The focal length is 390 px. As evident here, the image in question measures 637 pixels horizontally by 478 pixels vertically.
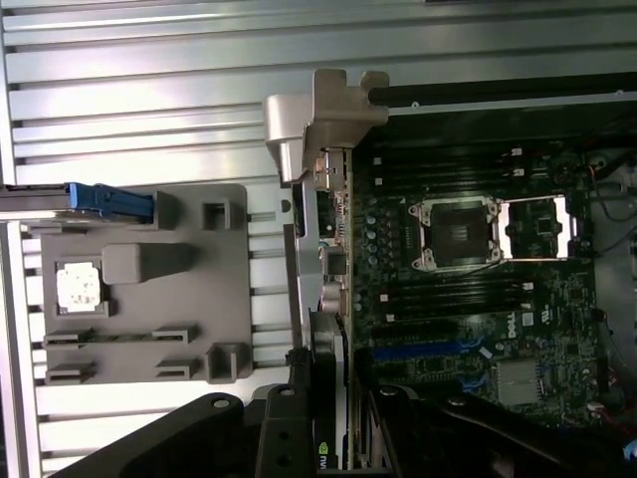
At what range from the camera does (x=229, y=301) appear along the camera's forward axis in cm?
41.9

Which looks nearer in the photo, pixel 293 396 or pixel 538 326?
pixel 293 396

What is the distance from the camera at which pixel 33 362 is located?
42.3 cm

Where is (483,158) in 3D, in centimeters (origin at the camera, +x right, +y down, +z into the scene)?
(17.2, -8.8, 40.4)

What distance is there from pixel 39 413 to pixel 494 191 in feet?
1.79

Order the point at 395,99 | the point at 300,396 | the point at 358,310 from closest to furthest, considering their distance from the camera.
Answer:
the point at 300,396
the point at 395,99
the point at 358,310

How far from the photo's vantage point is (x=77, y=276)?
40.0cm

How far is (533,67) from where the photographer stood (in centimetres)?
42.4

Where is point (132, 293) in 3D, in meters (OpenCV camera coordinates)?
(-0.197, 0.053, 0.416)

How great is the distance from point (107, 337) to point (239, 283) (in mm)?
148

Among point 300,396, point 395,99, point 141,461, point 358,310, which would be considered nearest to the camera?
point 141,461

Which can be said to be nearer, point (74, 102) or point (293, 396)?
point (293, 396)

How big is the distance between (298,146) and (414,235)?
0.19 m

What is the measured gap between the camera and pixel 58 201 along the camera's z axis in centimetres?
26.6

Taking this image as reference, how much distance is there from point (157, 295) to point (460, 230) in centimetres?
32.6

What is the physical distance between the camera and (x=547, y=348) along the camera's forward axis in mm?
411

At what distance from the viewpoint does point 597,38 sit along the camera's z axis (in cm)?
42.4

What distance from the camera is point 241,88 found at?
16.57 inches

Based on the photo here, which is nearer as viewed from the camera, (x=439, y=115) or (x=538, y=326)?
(x=439, y=115)

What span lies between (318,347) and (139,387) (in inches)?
14.24

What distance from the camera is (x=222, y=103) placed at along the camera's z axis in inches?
16.59

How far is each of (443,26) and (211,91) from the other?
0.858 ft

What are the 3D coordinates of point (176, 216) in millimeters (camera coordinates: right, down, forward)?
(-150, -29, 418)
